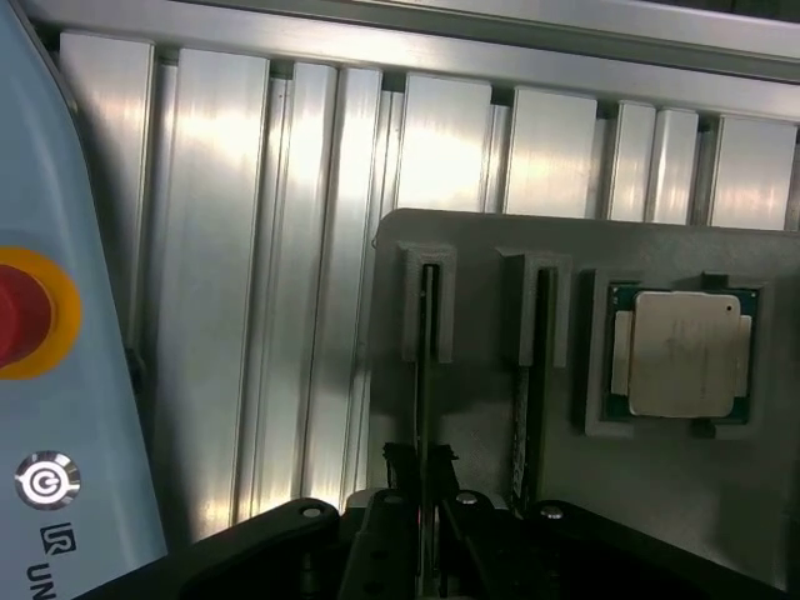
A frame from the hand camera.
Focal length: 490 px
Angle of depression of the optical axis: 85°
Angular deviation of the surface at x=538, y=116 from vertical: 90°
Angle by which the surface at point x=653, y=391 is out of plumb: 89°
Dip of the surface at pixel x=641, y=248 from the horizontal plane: 6°
